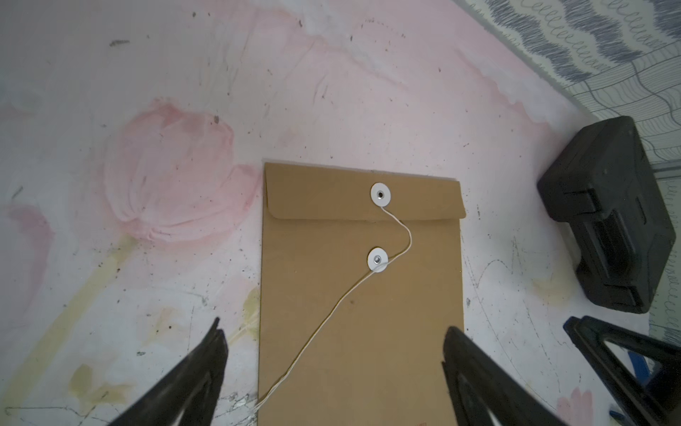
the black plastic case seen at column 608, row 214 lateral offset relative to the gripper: Right by 369mm.
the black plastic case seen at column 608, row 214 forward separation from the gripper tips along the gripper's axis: 220mm.
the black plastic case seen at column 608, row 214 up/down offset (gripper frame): Down by 66mm.
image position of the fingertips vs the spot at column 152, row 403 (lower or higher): Higher.
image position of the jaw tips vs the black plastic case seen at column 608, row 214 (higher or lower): Lower.
